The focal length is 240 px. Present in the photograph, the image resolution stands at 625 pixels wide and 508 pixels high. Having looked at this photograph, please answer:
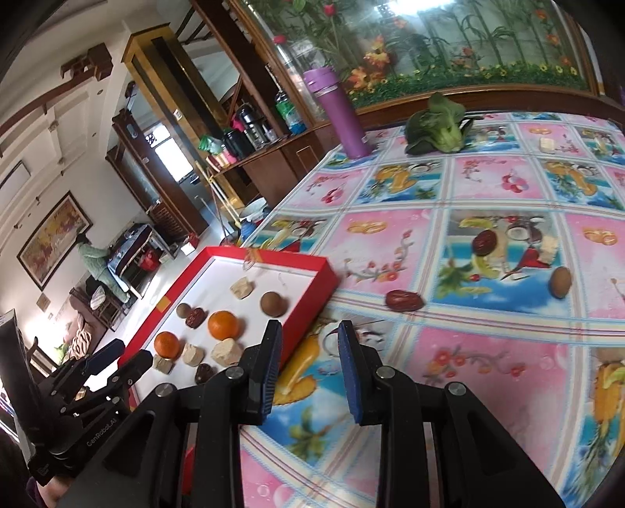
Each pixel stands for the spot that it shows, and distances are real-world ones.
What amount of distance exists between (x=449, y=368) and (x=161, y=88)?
246.9cm

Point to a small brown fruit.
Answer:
[561,281]

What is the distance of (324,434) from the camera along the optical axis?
0.443ft

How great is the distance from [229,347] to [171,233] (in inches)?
168.89

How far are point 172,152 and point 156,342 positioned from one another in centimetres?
533.5

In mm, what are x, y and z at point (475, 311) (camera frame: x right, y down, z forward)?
(125, 36, 148)

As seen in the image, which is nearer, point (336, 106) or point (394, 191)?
point (394, 191)

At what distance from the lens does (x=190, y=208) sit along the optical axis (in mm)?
3356

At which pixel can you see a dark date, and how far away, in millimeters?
(203, 372), 195 millimeters

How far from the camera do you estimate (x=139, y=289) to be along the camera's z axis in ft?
10.280

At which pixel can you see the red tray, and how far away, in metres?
(313, 291), 0.206 metres

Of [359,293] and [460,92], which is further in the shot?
[460,92]

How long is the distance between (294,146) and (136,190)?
4000mm

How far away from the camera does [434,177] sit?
299mm

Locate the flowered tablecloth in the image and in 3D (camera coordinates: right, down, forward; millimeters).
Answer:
[488,352], at (121, 59, 122)

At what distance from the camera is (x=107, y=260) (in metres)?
2.673

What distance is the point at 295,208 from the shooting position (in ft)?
1.372

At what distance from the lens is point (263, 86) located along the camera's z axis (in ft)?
4.183

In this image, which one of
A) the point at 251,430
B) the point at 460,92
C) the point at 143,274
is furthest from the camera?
the point at 143,274

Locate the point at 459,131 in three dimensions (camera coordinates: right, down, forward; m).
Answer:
(0.247, -0.220, 0.295)

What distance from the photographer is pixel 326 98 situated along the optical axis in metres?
0.409
